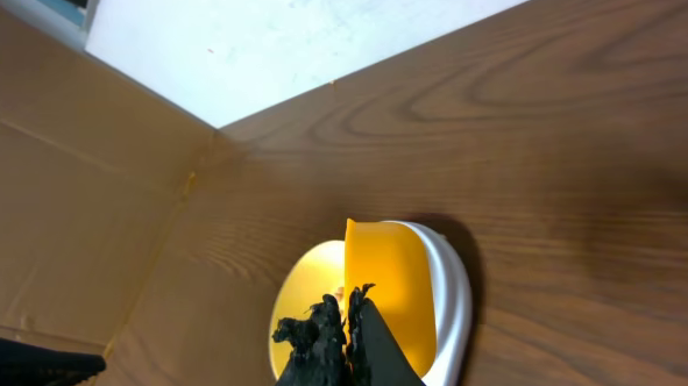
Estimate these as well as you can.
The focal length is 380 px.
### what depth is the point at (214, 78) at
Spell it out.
seventy-eight centimetres

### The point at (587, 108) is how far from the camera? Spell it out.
thirty centimetres

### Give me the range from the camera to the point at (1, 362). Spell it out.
twenty-seven centimetres

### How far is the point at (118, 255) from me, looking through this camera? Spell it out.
eighty-eight centimetres

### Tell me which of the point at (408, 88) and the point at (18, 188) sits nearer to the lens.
the point at (408, 88)

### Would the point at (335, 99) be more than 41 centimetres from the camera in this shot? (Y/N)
Y

